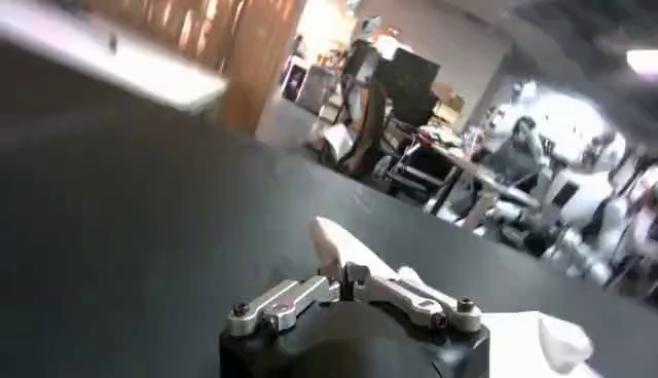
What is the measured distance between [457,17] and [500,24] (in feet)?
2.22

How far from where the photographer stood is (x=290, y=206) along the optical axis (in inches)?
16.56

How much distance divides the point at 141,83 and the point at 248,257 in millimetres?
528

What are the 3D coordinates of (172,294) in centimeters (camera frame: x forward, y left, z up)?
(22.6, 10.3, -7.1)

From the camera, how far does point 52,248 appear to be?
0.22 meters

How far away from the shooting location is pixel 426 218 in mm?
608

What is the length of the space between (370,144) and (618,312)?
1.24 metres

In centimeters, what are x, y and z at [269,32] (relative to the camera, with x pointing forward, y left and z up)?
(104.4, 17.6, 48.5)

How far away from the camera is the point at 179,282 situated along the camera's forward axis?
238 mm

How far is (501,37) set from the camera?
5.38 meters

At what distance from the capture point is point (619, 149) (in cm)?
177.4

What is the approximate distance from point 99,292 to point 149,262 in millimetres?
41

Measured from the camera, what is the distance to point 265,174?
483 millimetres

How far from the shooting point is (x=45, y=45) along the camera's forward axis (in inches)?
24.14

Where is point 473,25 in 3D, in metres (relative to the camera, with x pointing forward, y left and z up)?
(5.392, -2.351, 2.626)

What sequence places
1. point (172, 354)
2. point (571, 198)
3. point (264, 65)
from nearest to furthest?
point (172, 354) < point (264, 65) < point (571, 198)

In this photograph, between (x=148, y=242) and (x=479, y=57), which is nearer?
(x=148, y=242)

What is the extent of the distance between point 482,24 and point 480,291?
20.031 ft

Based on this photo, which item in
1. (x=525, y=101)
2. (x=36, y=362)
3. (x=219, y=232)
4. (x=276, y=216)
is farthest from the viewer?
(x=525, y=101)

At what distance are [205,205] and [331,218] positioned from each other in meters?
0.16

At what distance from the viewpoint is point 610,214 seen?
168.5 centimetres

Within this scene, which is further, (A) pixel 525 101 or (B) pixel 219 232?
(A) pixel 525 101

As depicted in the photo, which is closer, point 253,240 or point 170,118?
point 253,240
